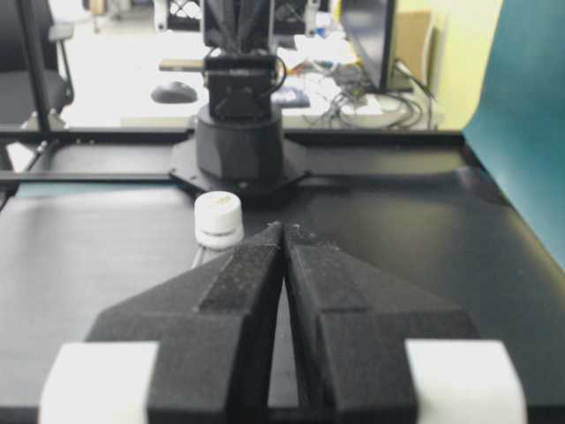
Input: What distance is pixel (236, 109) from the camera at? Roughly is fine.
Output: Roughly 72 cm from the viewpoint.
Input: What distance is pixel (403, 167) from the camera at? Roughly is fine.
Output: Roughly 92 cm from the viewpoint.
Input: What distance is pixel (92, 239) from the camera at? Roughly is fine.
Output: Roughly 71 cm from the viewpoint.
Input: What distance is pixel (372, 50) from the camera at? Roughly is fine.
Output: Roughly 117 cm from the viewpoint.
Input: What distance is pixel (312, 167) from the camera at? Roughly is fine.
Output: Roughly 91 cm from the viewpoint.
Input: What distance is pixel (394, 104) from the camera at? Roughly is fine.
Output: Roughly 122 cm from the viewpoint.
